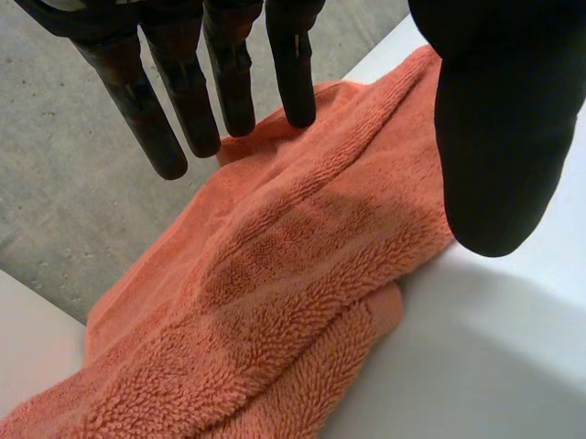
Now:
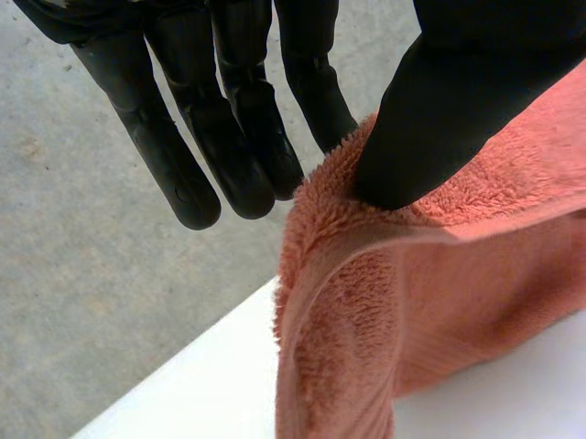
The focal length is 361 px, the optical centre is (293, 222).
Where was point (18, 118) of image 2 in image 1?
out of view
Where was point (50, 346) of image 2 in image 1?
[97, 154]
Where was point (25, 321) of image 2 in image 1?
[57, 120]
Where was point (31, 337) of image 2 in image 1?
[71, 143]
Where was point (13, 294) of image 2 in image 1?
[31, 81]
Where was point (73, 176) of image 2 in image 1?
out of view
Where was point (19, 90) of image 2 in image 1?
out of view
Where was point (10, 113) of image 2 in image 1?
out of view
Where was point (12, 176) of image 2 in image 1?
out of view
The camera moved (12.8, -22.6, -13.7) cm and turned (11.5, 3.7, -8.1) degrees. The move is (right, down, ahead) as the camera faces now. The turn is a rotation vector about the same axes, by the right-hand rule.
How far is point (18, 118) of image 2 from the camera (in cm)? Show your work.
Match in image 1: out of view, so can't triangulate
Estimated depth ~ 53.0 cm
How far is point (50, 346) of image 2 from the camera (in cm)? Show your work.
Match in image 1: (97, 154)
Lens distortion: small
With the camera's turn undone = (97, 154) rotated by (-11.5, -3.7, 8.1) degrees = (78, 197)
Disparity in y = 197 - 346 = -149 px
Pixels from centre = 197 - 222 = -25 px
Depth = (focal length * move down - pixels from centre * move ahead) / disparity = (361 * (-22.6) - (-25) * (-13.7)) / (-149) = (-8158.6 - 342.5) / (-149) = -8501.1 / (-149) = 57.1 cm
